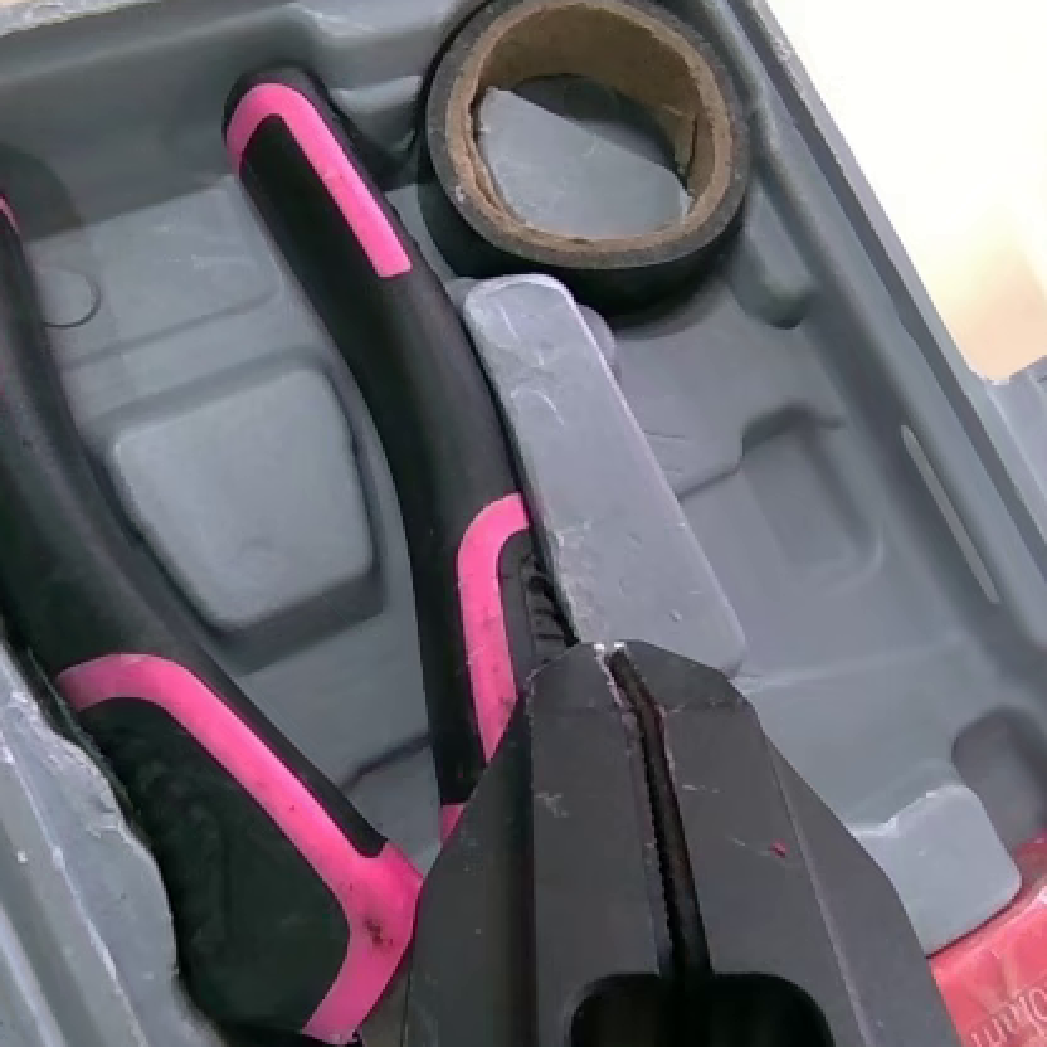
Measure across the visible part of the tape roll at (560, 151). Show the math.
Actual size ≈ 4.0 cm
Opposite edges: (429, 151), (748, 151)
Apparent size = 748 − 429 = 319 px
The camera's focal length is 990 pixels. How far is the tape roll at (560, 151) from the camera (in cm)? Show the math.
Distance = focal length × actual size ÷ apparent size = 990 × 4.0 ÷ 319 = 12.4 cm
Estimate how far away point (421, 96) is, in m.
0.12
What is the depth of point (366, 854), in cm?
9.3
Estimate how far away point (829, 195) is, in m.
0.13
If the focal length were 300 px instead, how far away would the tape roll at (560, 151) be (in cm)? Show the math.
Distance = focal length × actual size ÷ apparent size = 300 × 4.0 ÷ 319 = 3.8 cm
